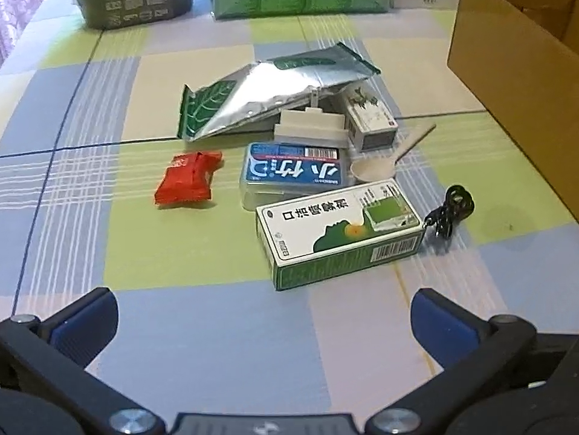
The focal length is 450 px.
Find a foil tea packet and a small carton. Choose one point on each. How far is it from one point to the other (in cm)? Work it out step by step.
Foil tea packet: at (269, 87), depth ≈ 40.7 cm
Small carton: at (329, 235), depth ≈ 31.2 cm
Difference across the image ≈ 13.0 cm
Depth difference = 40.7 - 31.2 = 9.5 cm
Total distance = sqrt(difference across the image^2 + depth difference^2) = sqrt(13.0^2 + 9.5^2) = 16.1 cm
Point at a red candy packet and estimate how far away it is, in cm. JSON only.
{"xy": [188, 175], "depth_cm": 36.9}
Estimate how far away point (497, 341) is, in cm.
8.1
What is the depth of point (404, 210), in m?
0.33
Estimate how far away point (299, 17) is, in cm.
62.3
